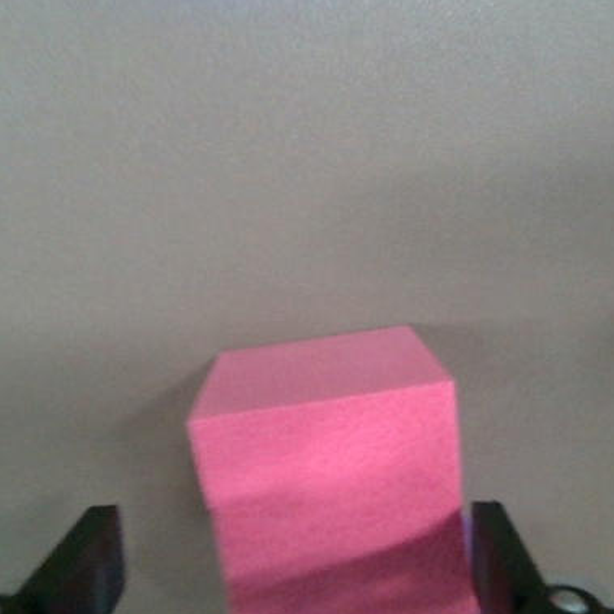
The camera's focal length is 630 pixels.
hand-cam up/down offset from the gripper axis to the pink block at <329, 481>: up by 0.7 in
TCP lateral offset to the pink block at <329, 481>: right by 0.3 in
